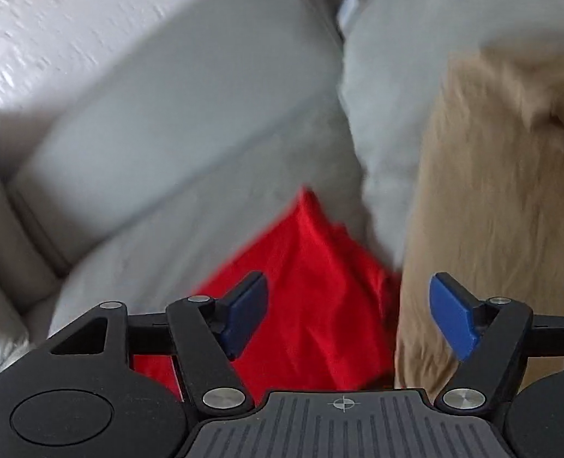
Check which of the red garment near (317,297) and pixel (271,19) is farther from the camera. pixel (271,19)
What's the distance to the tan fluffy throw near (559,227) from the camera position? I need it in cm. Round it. 18 centimeters
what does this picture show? a robot gripper is in front of a grey sofa with a red cloth and a tan, soft-looking fabric on it.
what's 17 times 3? 17 times 3 is 51.
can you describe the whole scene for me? the view looks over a dark gripper with blue fingertips towards a grey sofa. a crumpled red cloth lies on the seat, with a tan fabric to its right. a pale textured surface shows in the top left corner.
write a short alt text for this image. a gripper with blue tips facing a red cloth on a grey couch.
